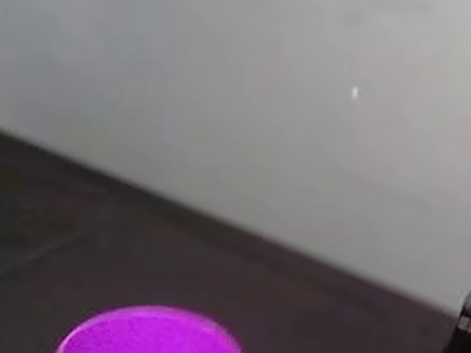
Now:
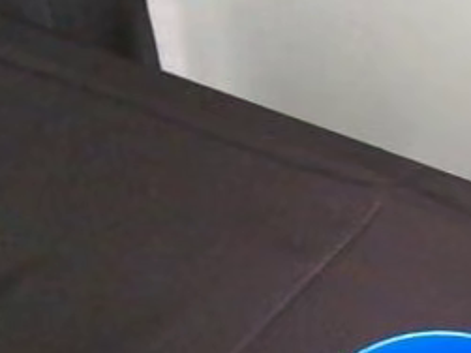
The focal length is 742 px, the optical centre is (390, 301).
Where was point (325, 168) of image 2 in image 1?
[59, 183]
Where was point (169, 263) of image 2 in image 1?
out of view
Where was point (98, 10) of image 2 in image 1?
out of view
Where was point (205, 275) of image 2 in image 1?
out of view
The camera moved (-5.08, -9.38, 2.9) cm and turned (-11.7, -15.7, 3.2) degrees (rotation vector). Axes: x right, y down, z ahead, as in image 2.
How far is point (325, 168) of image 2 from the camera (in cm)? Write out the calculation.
Match in image 1: (59, 183)
Lens distortion: small
Without the rotation = (59, 183) rotated by (11.7, 15.7, -3.2) degrees = (262, 49)
Parallax in y = 49 - 168 = -119 px
Pixels from centre = 49 - 301 = -252 px
Depth = (focal length · move down - pixels from centre · move ahead) / parallax = (742 · (-9.38) - (-252) · 2.9) / (-119) = (-6959.96 - (-730.8)) / (-119) = -6229.16 / (-119) = 52.3 cm
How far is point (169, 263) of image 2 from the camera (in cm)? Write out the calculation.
Match in image 1: out of view, so can't triangulate
Depth by eye ≈ 44.8 cm
